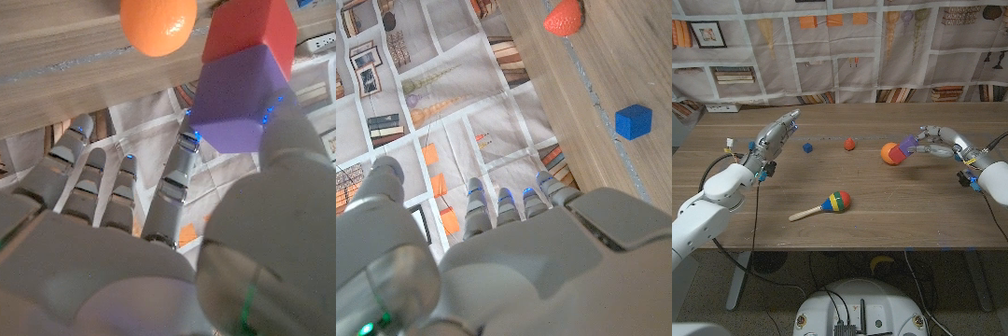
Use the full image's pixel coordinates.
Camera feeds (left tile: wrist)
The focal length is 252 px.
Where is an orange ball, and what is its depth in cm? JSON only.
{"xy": [159, 8], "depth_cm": 21.8}
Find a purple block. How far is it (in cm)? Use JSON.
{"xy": [237, 98], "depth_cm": 12.2}
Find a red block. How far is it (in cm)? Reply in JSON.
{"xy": [252, 20], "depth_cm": 13.2}
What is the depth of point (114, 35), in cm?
33.1
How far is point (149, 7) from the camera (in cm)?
21.8
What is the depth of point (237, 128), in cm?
12.4
